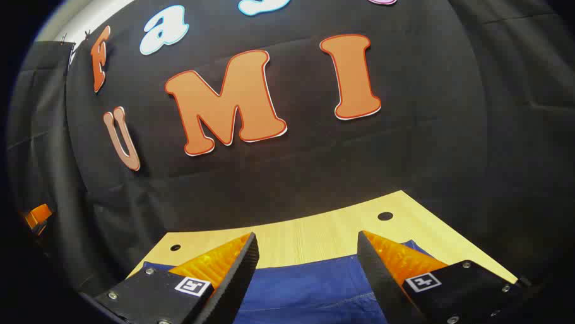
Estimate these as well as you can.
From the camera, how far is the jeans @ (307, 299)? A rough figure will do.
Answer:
35 centimeters
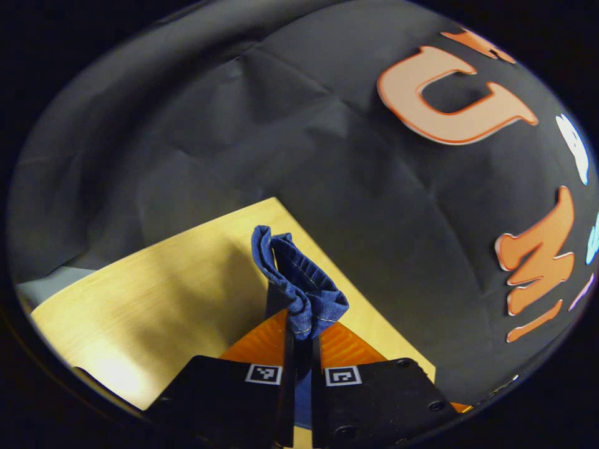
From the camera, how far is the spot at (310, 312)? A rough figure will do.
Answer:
11 centimeters
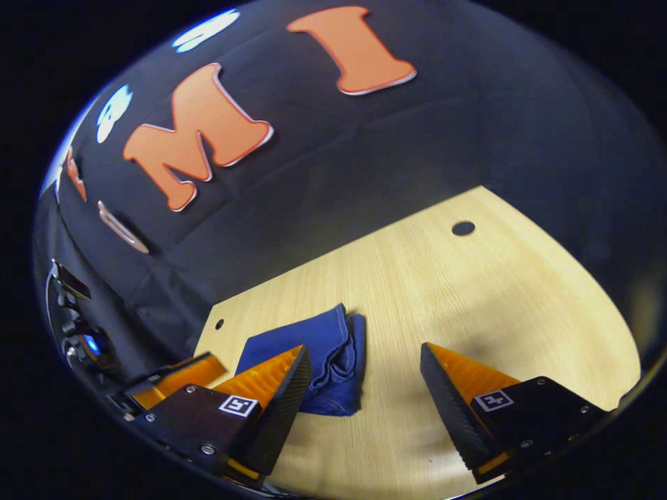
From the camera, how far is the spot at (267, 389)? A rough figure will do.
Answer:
9 centimeters
